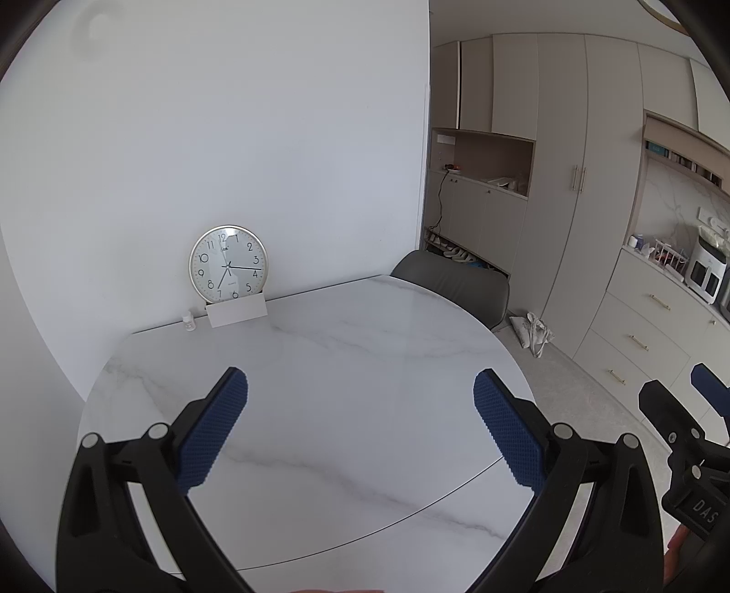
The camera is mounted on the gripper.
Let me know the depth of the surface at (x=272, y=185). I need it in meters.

Approximately 0.764 meters.

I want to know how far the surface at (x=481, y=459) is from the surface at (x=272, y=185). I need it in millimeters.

~889 millimeters

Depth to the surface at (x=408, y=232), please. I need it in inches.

Close to 42.4 inches.

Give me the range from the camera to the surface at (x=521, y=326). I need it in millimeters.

Estimated at 1866 millimeters.

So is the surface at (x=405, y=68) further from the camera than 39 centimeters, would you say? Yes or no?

yes

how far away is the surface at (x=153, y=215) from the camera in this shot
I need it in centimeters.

I'd estimate 63.6 centimeters.

